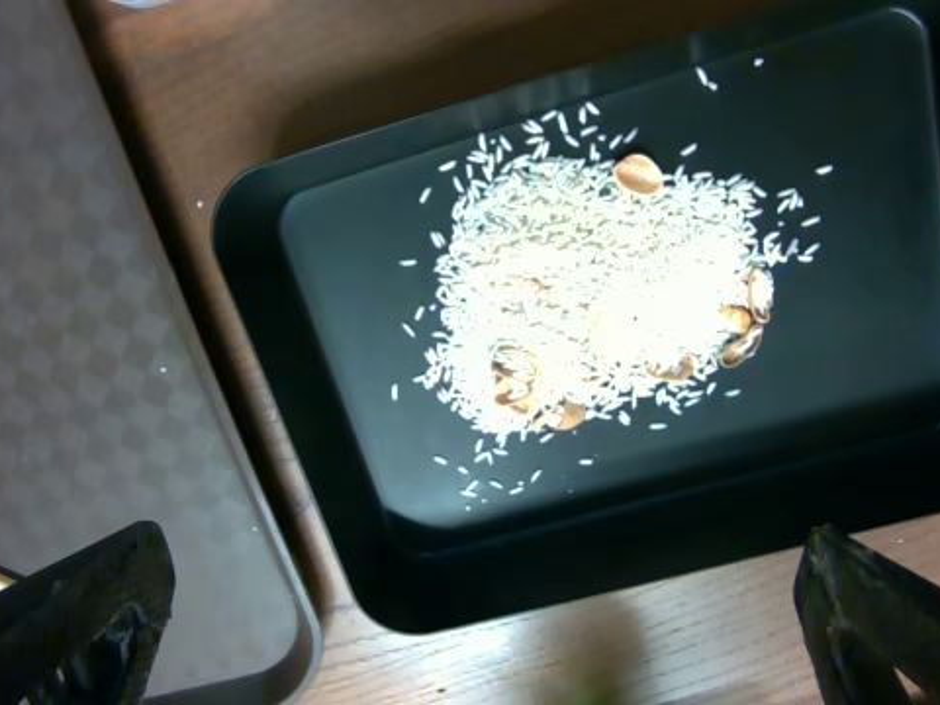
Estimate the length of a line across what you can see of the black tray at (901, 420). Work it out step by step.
Real size ≈ 18.5 cm
Edges: (618, 59), (738, 558)
Size in pixels = √((738 − 618)² + (558 − 59)²) = 513 px
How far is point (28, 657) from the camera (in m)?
0.067
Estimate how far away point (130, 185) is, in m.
0.242
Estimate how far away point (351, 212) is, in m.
0.244
